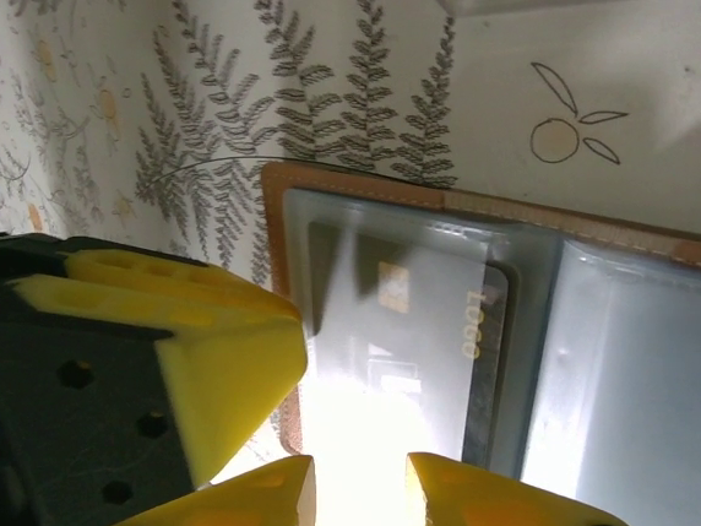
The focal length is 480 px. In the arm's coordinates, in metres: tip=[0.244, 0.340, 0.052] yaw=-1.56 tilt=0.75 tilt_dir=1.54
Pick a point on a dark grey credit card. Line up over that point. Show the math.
Dark grey credit card: at (413, 331)
Where the gripper would land: (439, 411)
Gap right in the picture: about -0.007 m
Gap up in the picture: about 0.019 m
Picture right, in the arm's axes = (cos(yaw), sin(yaw)) = (cos(-1.56), sin(-1.56)) = (0.011, -1.000)
Picture up, in the arm's axes = (-sin(yaw), cos(yaw)) = (1.000, 0.011)
Move = gap right * picture right + gap up * picture up = -0.007 * (0.011, -1.000) + 0.019 * (1.000, 0.011) = (0.019, 0.007) m
Target = tip + move = (0.244, 0.340) + (0.019, 0.007) = (0.263, 0.347) m
Length of the move = sqrt(0.019^2 + 0.007^2) = 0.02025 m
Lined up to begin with (within 0.02 m)? 0.02025 >= 0.02, so no
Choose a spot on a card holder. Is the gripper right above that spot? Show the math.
Card holder: at (621, 405)
Where the gripper would land: (439, 411)
Gap right in the picture: about 0.036 m
Gap up in the picture: about 0.019 m
Picture right, in the arm's axes = (cos(yaw), sin(yaw)) = (cos(-1.56), sin(-1.56)) = (0.011, -1.000)
Picture up, in the arm's axes = (-sin(yaw), cos(yaw)) = (1.000, 0.011)
Move = gap right * picture right + gap up * picture up = 0.036 * (0.011, -1.000) + 0.019 * (1.000, 0.011) = (0.019, -0.036) m
Target = tip + move = (0.244, 0.340) + (0.019, -0.036) = (0.263, 0.304) m
Length of the move = sqrt(0.019^2 + (-0.036)^2) = 0.041 m
Lined up (within 0.02 m)? 0.041 >= 0.02, so no
